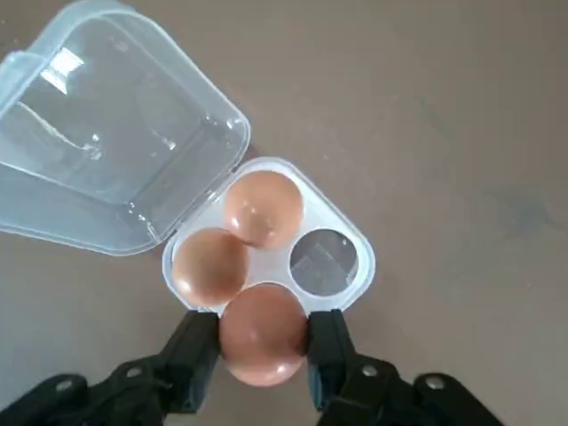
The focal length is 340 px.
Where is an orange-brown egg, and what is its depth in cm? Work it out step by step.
Pixel: (209, 271)
Edge pixels: (210, 228), (210, 305)
Size in the image = 305 − 228 = 77 px
Actual size ≈ 4.3 cm
Distance from the camera = focal length × actual size ÷ size in the image = 340 × 4.3 ÷ 77 = 19.0 cm
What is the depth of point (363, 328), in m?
0.237
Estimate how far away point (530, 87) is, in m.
0.221
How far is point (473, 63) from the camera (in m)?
0.220
